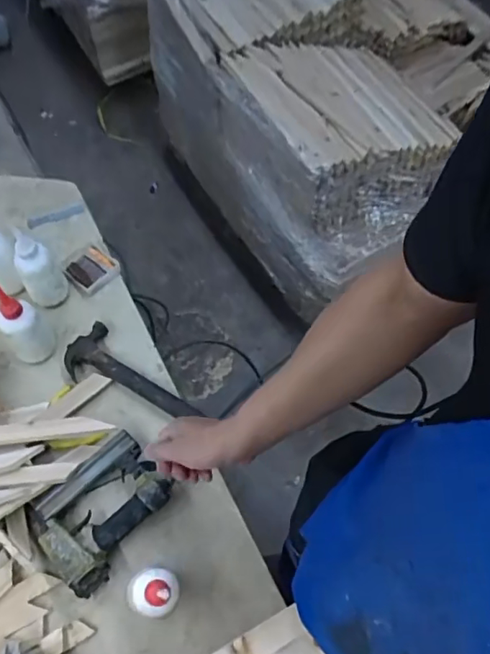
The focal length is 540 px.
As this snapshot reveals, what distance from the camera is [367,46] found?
5.210 feet

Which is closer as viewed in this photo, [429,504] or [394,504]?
[429,504]

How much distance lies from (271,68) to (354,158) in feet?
0.993

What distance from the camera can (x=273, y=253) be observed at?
1.505m

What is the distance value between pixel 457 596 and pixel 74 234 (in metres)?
0.815

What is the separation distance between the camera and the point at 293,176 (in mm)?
1263

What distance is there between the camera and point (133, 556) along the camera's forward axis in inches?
26.43

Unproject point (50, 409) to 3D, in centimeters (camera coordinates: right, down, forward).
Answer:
(-28.0, 12.2, 75.1)

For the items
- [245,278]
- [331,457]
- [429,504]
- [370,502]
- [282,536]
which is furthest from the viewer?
[245,278]

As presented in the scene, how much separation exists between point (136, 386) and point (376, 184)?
0.788 meters

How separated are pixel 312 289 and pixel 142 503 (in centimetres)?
83.0

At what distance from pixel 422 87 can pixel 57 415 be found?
1.353m

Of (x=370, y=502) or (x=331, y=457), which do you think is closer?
(x=370, y=502)

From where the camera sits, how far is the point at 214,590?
25.42 inches

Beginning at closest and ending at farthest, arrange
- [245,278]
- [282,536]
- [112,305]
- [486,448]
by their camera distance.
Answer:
1. [486,448]
2. [112,305]
3. [282,536]
4. [245,278]

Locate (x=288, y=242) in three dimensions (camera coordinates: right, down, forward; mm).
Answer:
(105, -189, 1397)

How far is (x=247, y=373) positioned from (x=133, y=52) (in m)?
1.231

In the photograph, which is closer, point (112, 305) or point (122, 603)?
point (122, 603)

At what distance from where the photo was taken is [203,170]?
1.656 m

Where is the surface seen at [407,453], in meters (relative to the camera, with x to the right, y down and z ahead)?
(0.121, 0.096, 0.394)

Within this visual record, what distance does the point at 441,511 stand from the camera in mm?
313

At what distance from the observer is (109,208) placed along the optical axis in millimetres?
1774

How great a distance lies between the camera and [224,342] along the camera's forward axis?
1586 millimetres
